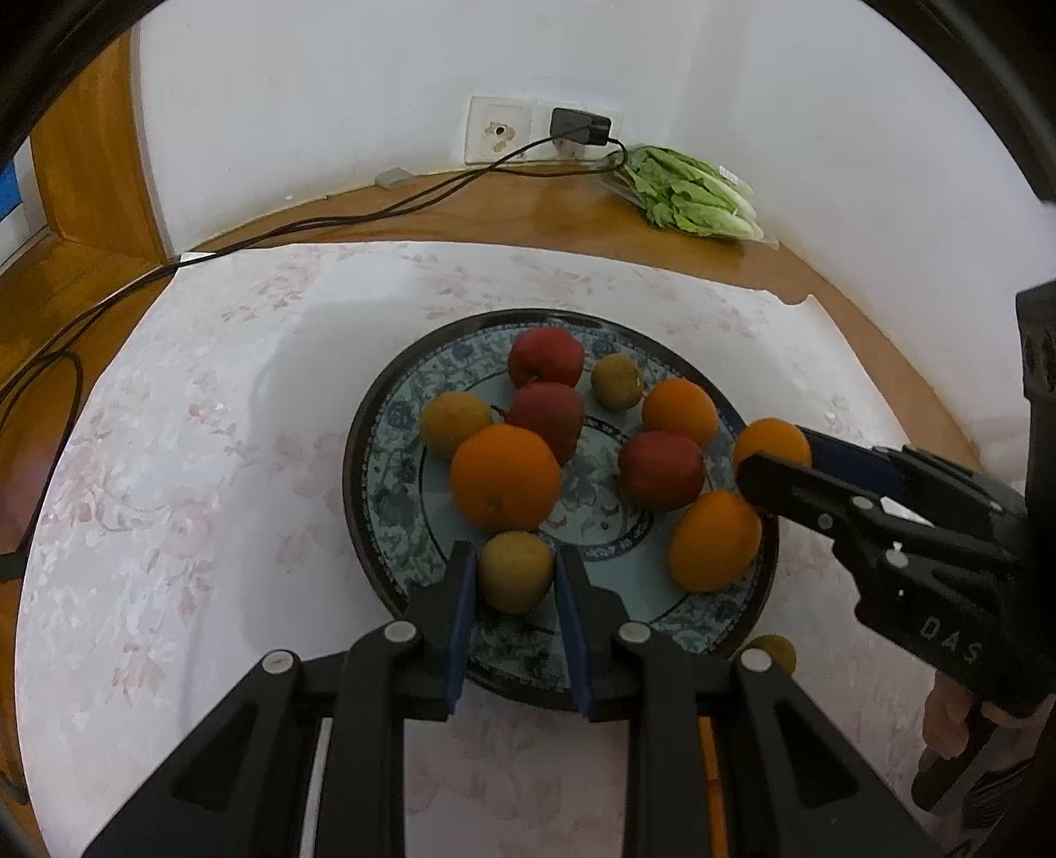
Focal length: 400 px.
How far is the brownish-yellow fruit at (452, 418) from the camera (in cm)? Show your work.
Real span ≈ 2.5 cm
Opposite edges: (425, 442), (478, 397)
Span in the image = √((478 − 425)² + (442 − 397)²) = 70 px
Distance = focal length × real span ÷ span in the image = 400 × 2.5 ÷ 70 = 14.3 cm
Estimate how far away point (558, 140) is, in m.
0.41
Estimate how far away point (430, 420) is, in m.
0.14
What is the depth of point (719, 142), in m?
0.46
